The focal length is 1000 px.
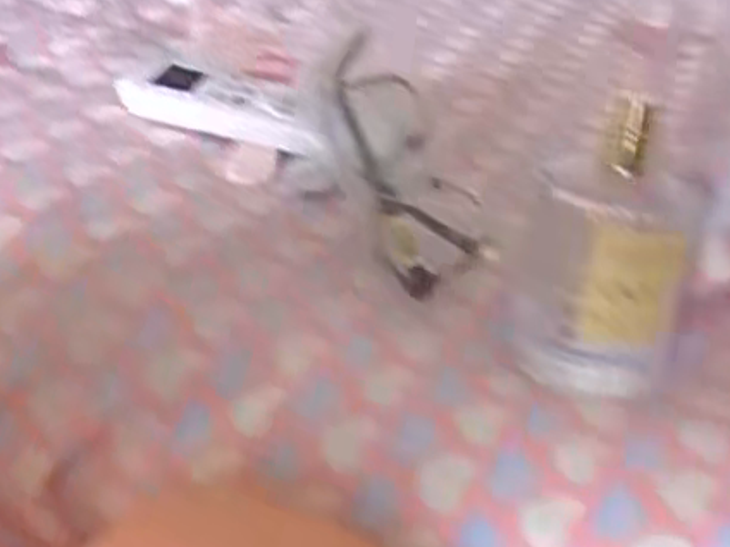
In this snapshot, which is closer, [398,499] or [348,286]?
[398,499]

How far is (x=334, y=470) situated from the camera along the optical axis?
28.8cm

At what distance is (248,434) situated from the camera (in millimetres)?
300

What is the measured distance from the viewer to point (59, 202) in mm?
377

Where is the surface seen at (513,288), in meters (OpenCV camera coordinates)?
(0.053, 0.005, 0.352)

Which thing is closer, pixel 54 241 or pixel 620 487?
pixel 620 487

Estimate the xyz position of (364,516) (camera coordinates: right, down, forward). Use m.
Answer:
(0.000, 0.069, 0.282)

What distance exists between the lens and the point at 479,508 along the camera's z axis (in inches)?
10.98

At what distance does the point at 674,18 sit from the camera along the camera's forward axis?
25.20 inches

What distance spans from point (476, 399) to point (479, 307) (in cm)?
5.5

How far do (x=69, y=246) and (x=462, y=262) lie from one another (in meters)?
0.138

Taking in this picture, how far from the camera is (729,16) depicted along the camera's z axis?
0.588 metres

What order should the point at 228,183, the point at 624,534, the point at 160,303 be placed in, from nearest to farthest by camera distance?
the point at 624,534
the point at 160,303
the point at 228,183

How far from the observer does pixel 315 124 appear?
1.359ft

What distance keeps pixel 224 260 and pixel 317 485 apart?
103 millimetres

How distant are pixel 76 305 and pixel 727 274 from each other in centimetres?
21.5

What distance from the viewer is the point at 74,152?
408 millimetres

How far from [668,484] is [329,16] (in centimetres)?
34.6

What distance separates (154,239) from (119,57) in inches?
6.11

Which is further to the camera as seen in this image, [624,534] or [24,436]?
[24,436]

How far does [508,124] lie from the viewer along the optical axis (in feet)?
1.532

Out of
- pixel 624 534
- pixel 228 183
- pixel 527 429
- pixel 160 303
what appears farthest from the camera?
pixel 228 183

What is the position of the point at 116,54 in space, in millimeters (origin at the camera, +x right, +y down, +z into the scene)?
(-119, -105, 488)
